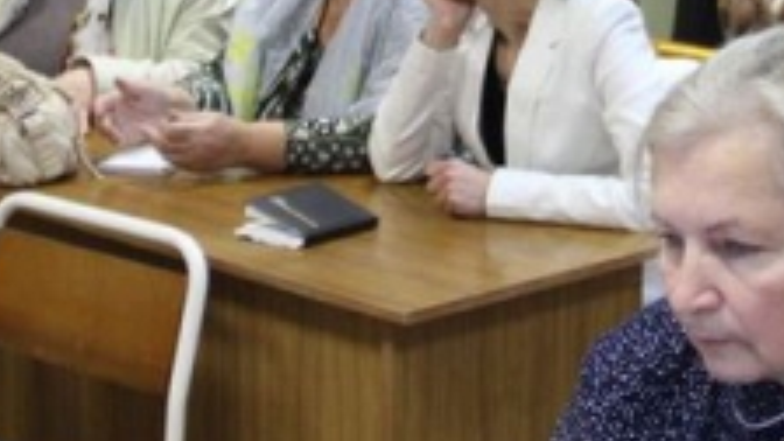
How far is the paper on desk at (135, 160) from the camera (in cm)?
330.7
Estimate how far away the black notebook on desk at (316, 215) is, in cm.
288.7
